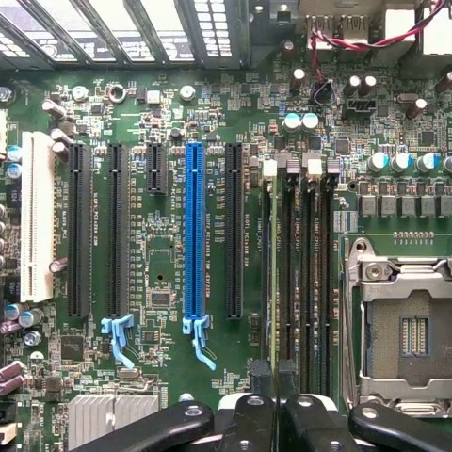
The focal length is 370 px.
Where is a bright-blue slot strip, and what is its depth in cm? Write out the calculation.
Location: (194, 236)
Edges: (194, 319), (195, 143)
Size in pixels = √((195 - 194)² + (319 - 143)²) = 176 px
True size ≈ 9.0 cm
Depth = focal length · true size / size in pixels = 370 · 9.0 / 176 = 18.9 cm
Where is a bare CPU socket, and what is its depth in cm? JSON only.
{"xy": [415, 330], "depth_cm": 19.5}
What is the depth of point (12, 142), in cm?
19.9
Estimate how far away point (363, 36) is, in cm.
18.4
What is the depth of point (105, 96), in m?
0.200
